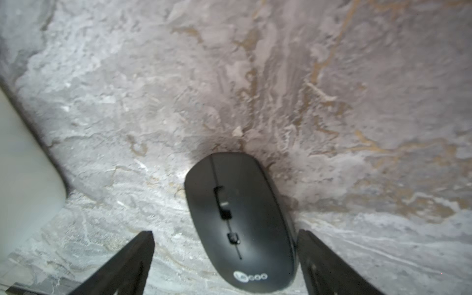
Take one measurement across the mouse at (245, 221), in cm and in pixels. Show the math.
Actual size ≈ 5.4 cm
Endpoints: (201, 241), (283, 205)
Size in the image = √((283 - 201)² + (241 - 205)²) = 90 px
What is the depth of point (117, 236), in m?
0.18
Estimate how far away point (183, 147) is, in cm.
11.2
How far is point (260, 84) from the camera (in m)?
0.09
